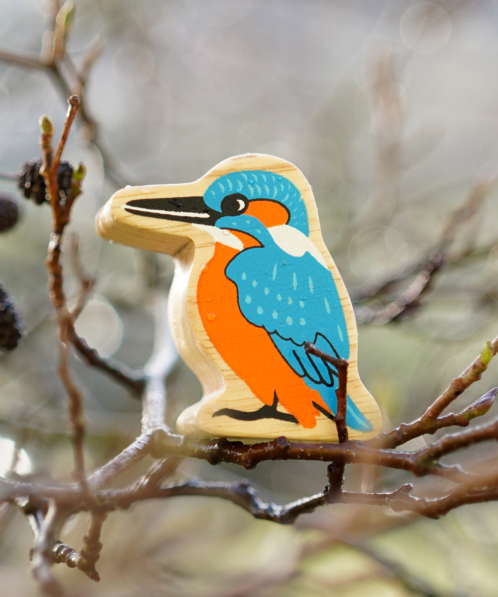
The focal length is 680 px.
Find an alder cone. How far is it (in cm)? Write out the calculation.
Location: (38, 181)
Edge pixels: (17, 181), (70, 180)
Size in pixels = √((70 - 17)² + (181 - 180)²) = 53 px
Actual size ≈ 1.5 cm
Depth = focal length · actual size / size in pixels = 680 · 1.5 / 53 = 19.2 cm
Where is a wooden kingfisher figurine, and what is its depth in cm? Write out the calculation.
Location: (251, 300)
Edge pixels: (196, 180), (318, 441)
Size in pixels = √((318 - 196)² + (441 - 180)²) = 288 px
Actual size ≈ 7.7 cm
Depth = focal length · actual size / size in pixels = 680 · 7.7 / 288 = 18.2 cm
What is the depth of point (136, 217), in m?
0.177
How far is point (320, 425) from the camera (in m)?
0.178
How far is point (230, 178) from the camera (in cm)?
18.4
